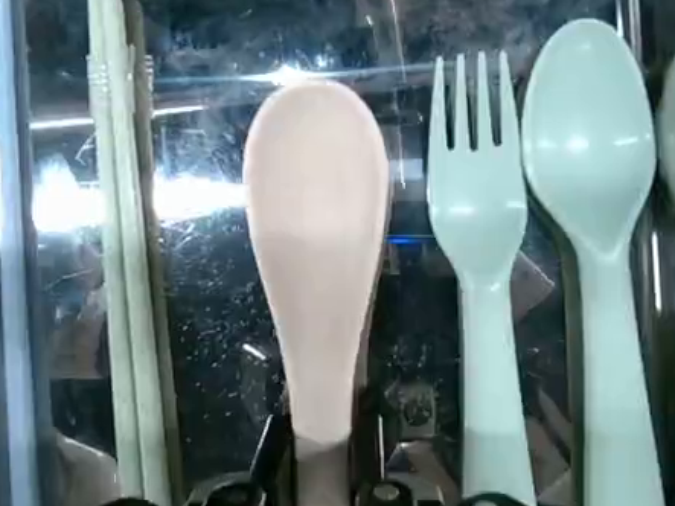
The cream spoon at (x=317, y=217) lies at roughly 6 in from the camera.
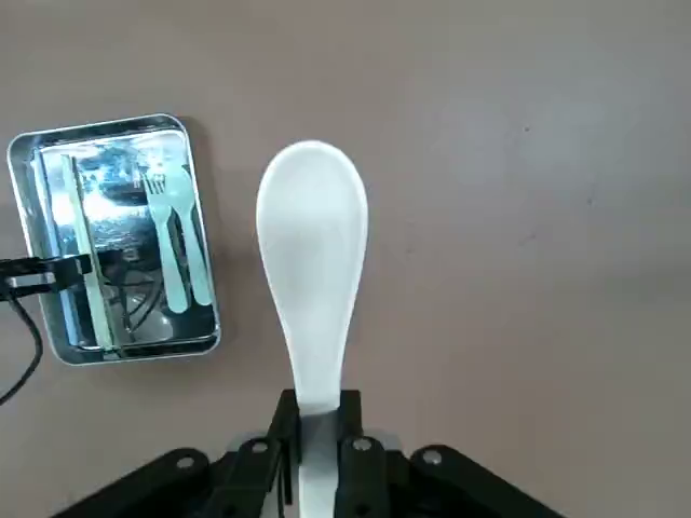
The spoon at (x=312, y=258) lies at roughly 6 in from the camera.
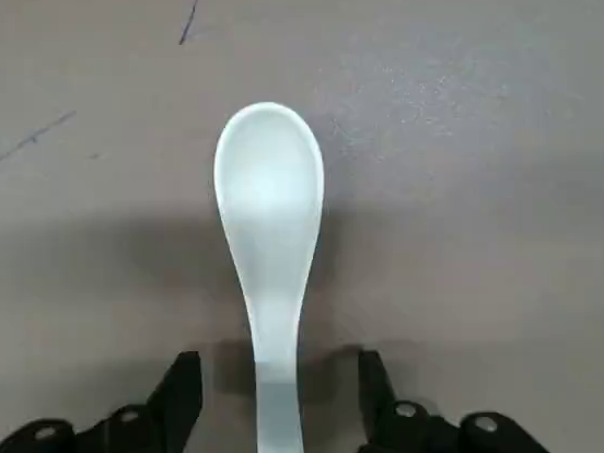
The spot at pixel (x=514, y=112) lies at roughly 6 in from the camera.
